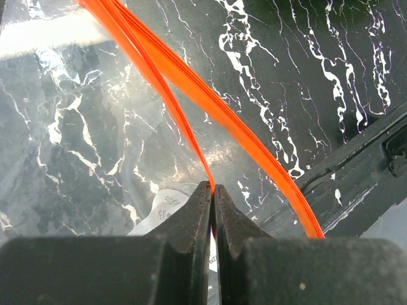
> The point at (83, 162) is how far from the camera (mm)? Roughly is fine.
approx. 277 mm
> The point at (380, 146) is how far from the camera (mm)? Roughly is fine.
approx. 454 mm
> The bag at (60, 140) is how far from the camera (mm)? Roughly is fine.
approx. 269 mm
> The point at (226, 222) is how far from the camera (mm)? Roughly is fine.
approx. 89 mm
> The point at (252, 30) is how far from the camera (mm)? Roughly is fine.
approx. 354 mm
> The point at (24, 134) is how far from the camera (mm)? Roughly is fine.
approx. 258 mm
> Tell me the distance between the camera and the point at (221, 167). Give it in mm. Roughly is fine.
approx. 335 mm
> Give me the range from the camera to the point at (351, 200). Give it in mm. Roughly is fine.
approx. 426 mm
